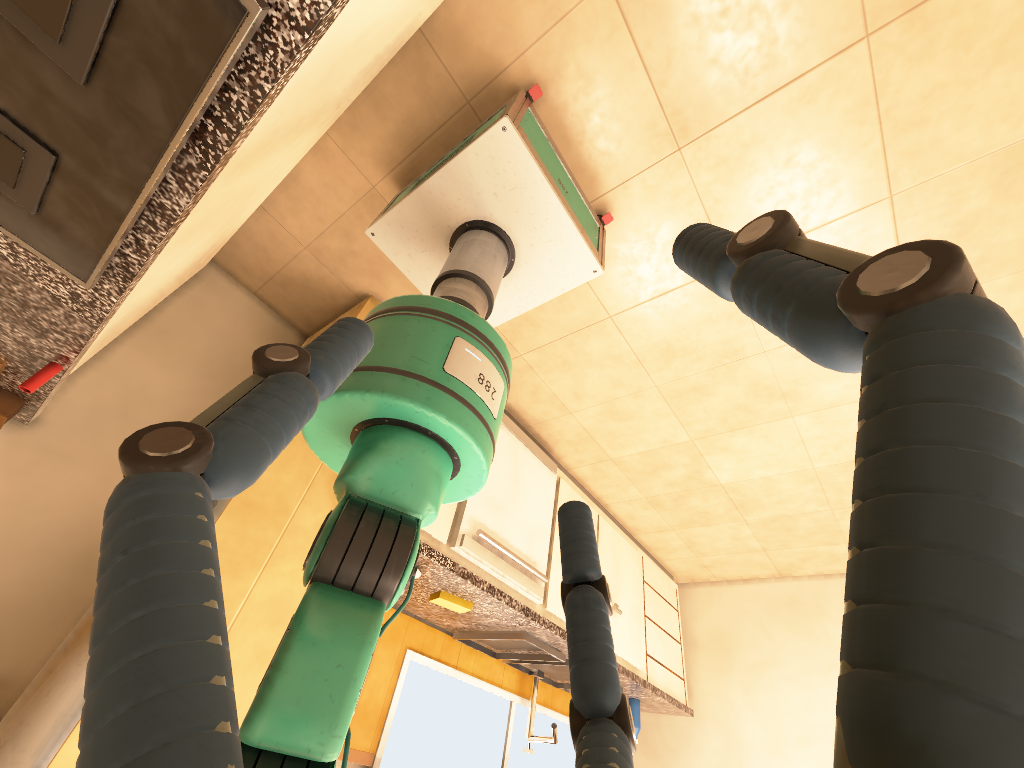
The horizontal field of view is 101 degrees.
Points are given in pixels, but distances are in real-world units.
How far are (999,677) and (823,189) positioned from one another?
5.337 ft

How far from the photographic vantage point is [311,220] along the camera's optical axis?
5.344 ft

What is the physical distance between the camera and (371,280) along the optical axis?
178.8cm

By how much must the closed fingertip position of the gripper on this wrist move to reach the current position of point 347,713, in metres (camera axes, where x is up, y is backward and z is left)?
(-0.360, -0.294, 0.189)

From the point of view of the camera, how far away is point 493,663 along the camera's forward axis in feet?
7.875

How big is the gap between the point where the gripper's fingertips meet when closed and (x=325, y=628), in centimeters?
49.7

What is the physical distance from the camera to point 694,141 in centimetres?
122.5

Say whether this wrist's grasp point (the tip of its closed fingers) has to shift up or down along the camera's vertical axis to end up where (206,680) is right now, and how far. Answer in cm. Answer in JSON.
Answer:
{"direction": "down", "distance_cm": 4.1}

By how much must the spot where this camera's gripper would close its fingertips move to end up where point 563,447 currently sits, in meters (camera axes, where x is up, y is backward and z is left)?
(-0.363, -2.245, -0.283)

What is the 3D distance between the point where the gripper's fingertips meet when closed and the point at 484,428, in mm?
560

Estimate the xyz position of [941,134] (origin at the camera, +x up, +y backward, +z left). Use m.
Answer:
(0.659, -1.119, -1.135)

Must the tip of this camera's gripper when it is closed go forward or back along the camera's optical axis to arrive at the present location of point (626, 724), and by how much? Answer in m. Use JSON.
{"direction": "back", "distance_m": 0.042}

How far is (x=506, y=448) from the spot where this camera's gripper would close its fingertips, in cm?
191.2

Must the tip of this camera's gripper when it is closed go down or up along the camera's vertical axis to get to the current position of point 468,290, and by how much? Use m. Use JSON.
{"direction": "up", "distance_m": 0.220}

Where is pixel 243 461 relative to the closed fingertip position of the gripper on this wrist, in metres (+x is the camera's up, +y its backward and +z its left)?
(-0.018, 0.076, 0.068)

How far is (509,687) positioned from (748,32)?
302.2cm

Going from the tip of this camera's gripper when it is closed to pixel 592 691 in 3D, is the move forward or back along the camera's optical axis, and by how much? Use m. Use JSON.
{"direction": "back", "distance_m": 0.039}

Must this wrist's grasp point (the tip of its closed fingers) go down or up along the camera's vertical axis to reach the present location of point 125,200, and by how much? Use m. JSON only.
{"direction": "up", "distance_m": 0.253}

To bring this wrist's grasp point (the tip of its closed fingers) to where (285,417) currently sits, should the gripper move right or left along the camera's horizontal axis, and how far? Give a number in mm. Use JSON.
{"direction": "left", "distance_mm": 66}

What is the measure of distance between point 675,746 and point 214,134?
3.900 meters
